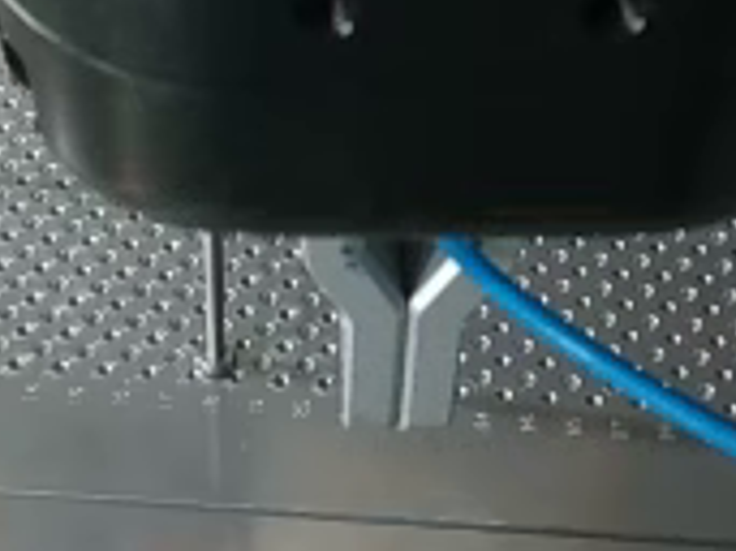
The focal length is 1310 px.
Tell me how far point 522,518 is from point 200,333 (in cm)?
17.0

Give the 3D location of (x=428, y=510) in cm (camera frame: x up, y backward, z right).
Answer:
(-9.8, -54.3, 2.5)

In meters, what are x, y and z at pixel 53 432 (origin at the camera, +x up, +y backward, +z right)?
(-0.068, -0.557, -0.136)

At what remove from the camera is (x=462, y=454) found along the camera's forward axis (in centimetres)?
56.5

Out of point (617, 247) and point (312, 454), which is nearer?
point (312, 454)

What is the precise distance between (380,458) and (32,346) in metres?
0.168

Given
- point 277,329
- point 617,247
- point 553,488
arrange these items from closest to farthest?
1. point 553,488
2. point 277,329
3. point 617,247

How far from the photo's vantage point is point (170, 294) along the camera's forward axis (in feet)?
2.026

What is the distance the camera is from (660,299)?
63.8 centimetres

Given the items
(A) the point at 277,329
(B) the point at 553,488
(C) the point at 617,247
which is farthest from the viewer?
(C) the point at 617,247

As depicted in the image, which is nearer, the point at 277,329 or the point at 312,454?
the point at 312,454

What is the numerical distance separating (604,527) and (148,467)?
19.2cm

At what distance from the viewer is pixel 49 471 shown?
1.779ft

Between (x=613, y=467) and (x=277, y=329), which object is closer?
(x=613, y=467)

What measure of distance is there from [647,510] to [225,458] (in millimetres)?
178

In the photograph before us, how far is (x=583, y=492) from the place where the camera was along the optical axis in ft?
1.823

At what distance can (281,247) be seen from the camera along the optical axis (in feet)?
2.124

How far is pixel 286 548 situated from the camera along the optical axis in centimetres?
52.5

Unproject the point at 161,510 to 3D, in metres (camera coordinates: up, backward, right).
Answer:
(-0.097, -0.533, -0.085)

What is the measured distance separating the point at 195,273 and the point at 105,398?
8.6cm

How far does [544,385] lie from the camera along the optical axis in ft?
1.954

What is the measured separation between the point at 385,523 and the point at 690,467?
5.37 inches

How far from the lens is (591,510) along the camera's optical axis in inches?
21.66
